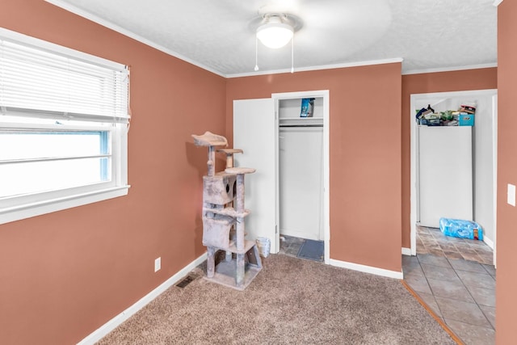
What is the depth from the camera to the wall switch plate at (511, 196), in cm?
145.2
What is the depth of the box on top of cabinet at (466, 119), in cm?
417.2
